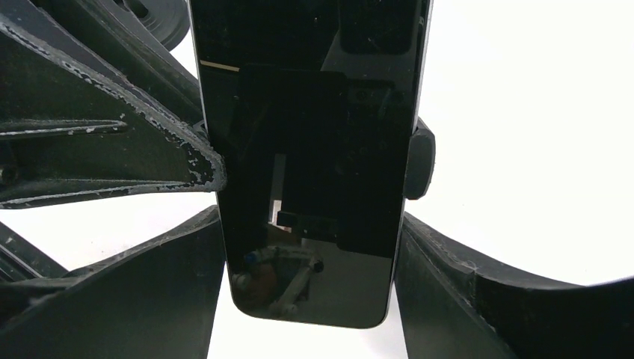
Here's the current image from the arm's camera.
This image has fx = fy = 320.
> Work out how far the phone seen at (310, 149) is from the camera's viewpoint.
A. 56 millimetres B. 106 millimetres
B
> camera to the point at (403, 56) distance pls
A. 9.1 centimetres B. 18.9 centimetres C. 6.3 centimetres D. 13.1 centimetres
A
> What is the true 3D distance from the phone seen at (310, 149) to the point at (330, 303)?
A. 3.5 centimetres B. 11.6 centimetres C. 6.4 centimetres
C
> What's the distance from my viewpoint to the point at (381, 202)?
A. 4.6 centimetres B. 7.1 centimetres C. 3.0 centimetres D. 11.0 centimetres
D
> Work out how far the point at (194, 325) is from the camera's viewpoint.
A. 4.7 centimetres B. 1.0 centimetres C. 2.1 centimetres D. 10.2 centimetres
D
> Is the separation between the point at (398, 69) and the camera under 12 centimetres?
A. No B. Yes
B
